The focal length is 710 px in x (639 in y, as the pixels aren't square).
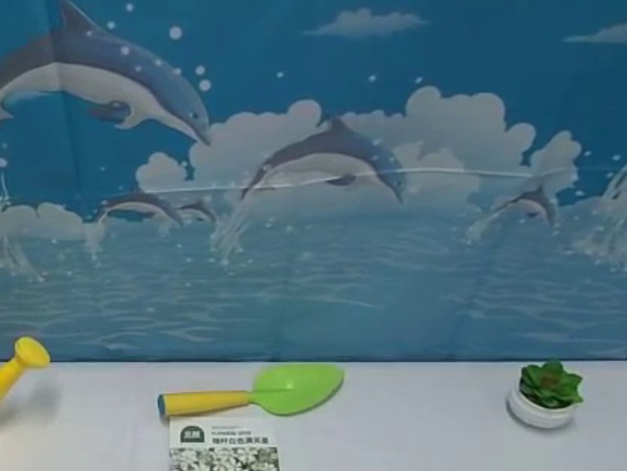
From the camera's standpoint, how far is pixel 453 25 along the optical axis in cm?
57.9

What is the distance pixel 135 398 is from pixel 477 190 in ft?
1.455

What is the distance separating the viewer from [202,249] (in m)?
0.708

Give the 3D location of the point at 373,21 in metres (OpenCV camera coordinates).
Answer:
(0.042, -0.178, 0.558)

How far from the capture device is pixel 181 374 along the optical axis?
835 mm

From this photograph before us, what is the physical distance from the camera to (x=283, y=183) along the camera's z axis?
0.657m

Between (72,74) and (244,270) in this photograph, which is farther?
(244,270)

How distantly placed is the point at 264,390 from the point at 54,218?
1.071 feet

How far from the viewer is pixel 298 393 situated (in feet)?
2.622

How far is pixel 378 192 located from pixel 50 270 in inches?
13.29

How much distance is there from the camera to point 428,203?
0.713 m

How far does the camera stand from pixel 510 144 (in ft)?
2.191

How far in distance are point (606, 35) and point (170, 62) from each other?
1.081 ft

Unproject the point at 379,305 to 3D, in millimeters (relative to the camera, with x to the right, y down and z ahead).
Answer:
(70, 86, 819)

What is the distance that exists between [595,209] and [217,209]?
1.150 ft

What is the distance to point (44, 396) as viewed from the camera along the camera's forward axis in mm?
790

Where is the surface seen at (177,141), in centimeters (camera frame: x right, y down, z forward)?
(-11.5, -9.1, 60.2)

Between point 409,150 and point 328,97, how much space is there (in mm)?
106

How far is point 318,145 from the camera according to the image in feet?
2.090
